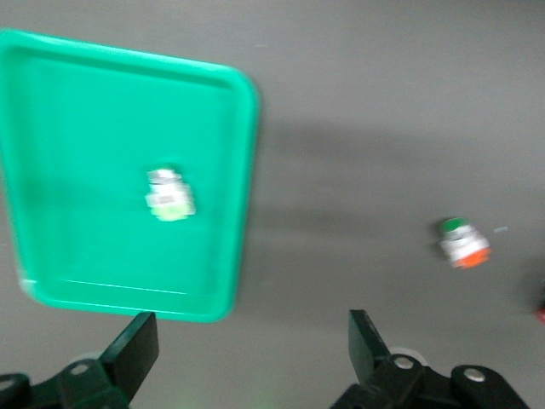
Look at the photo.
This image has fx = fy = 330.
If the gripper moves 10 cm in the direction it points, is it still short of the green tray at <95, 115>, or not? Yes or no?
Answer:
yes
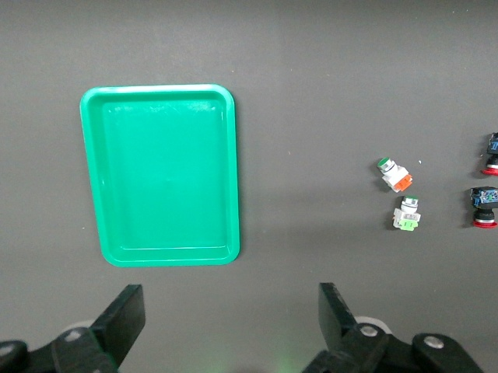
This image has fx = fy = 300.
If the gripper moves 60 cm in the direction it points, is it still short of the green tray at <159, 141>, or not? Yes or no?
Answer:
no
